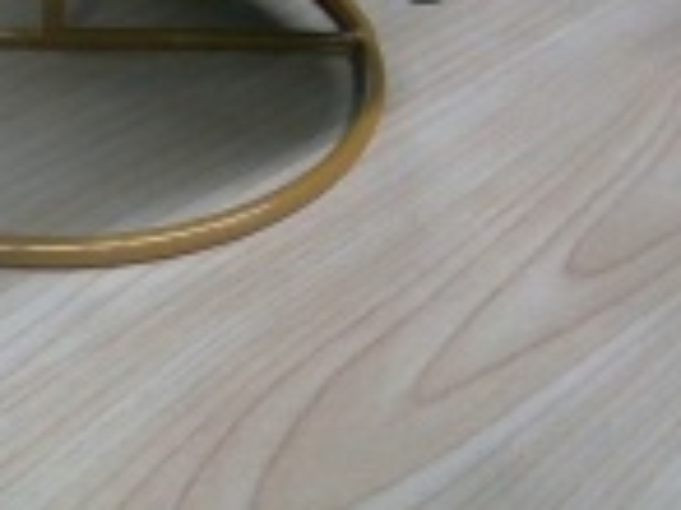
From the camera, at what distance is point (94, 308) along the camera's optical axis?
0.588 feet

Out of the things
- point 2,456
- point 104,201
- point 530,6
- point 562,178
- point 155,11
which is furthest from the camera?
point 530,6

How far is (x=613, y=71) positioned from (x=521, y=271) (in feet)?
0.30

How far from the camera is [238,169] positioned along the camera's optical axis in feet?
0.71

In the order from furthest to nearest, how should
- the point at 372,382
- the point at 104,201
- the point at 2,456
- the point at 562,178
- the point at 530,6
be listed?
1. the point at 530,6
2. the point at 562,178
3. the point at 104,201
4. the point at 372,382
5. the point at 2,456

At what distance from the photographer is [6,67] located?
23.1 centimetres

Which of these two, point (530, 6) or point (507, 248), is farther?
point (530, 6)

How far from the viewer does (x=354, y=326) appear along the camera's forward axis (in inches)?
7.39

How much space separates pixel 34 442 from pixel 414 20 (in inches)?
6.67

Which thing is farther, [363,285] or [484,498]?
[363,285]

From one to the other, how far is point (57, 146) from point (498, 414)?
0.346ft

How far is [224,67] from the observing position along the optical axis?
0.25 metres

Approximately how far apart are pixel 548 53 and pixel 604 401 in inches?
4.73

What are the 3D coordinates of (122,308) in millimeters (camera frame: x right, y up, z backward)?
(-40, -10, -180)

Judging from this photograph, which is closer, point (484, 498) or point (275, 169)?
point (484, 498)

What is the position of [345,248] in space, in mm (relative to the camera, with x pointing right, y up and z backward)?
(0, 1, -204)

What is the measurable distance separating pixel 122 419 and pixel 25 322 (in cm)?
2.8

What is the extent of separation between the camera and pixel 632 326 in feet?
0.66

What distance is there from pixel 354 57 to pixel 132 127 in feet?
0.21

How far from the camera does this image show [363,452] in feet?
0.55

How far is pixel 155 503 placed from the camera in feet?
0.50

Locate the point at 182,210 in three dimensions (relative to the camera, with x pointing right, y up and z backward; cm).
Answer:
(-3.2, 0.9, -20.2)

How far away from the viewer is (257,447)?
6.42 inches
